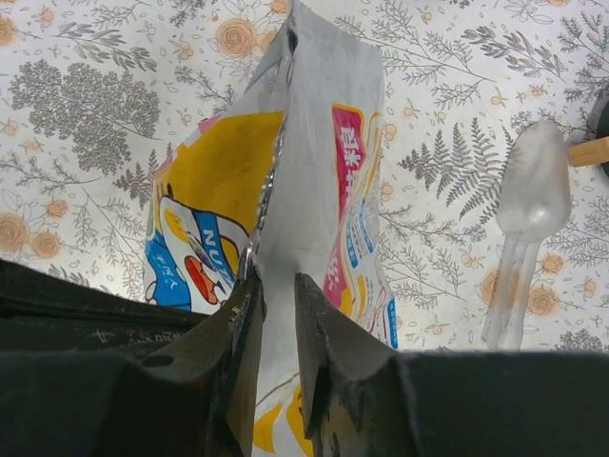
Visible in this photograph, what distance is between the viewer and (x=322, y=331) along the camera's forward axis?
9.1cm

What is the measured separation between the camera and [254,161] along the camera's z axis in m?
0.170

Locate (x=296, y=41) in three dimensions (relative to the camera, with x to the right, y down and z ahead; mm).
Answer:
(-3, -66, 145)

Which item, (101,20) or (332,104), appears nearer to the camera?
(332,104)

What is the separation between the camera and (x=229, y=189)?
0.180 metres

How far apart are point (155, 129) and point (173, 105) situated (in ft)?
0.098

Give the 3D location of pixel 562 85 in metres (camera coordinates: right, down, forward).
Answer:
(0.256, -0.142, 0.423)

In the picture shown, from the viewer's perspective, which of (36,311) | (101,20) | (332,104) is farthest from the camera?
(101,20)

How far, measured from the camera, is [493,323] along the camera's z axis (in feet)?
1.372

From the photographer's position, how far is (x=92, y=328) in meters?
0.113

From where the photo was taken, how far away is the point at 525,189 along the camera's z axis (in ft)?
1.349

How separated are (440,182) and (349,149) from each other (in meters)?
0.279

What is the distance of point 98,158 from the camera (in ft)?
1.321

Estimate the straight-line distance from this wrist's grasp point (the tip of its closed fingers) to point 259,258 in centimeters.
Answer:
1.2

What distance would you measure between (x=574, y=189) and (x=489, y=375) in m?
0.470

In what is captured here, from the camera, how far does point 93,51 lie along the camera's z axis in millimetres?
401

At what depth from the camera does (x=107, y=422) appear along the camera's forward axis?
0.032m

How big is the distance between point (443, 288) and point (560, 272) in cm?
11.9

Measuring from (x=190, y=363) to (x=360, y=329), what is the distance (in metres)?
0.040

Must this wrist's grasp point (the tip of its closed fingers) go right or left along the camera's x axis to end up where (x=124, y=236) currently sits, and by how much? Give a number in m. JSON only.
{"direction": "left", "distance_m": 0.173}

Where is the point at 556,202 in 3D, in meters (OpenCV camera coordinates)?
(0.231, -0.024, 0.390)

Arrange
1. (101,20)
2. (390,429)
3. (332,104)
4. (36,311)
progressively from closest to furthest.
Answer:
(390,429)
(36,311)
(332,104)
(101,20)

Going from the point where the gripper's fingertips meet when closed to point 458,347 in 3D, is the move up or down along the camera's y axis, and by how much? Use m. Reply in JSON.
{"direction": "down", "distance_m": 0.101}

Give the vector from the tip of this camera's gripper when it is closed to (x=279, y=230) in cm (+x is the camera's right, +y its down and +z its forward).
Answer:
(0.0, -1.9, 0.2)

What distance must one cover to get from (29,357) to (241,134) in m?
0.148

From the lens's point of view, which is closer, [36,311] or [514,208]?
[36,311]

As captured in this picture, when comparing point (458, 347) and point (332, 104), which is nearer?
point (332, 104)
